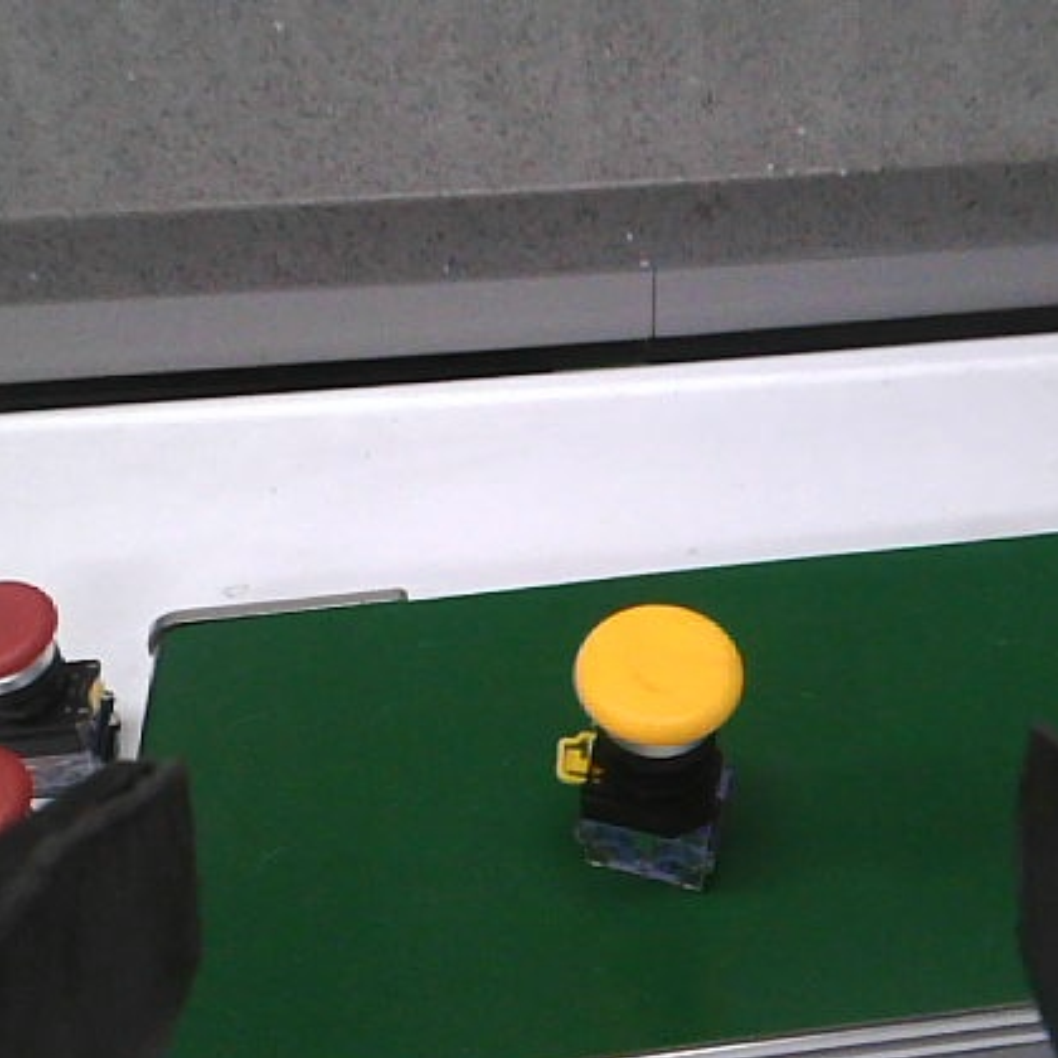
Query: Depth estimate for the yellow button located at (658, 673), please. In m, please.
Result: 0.279m
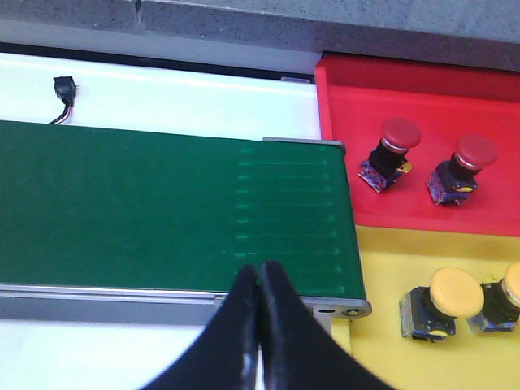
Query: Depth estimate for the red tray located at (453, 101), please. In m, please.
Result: 0.531m
